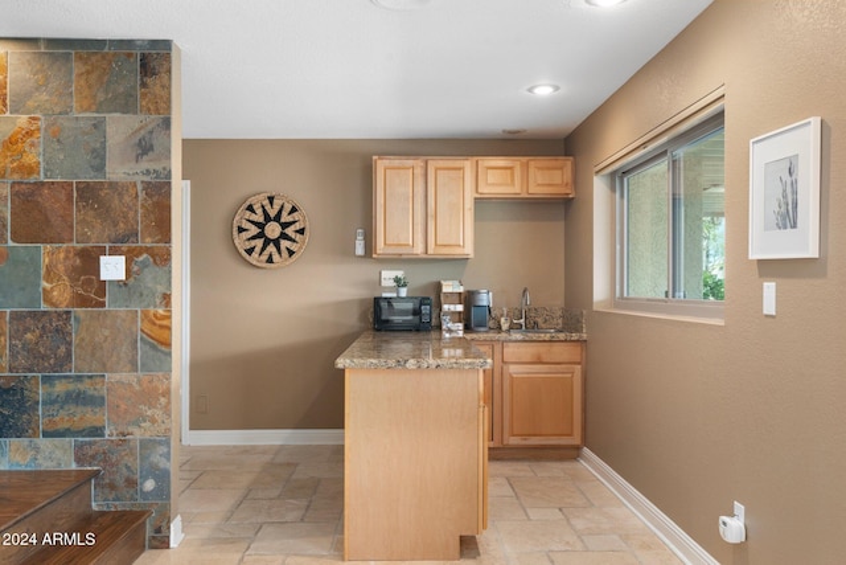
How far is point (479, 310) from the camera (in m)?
4.41
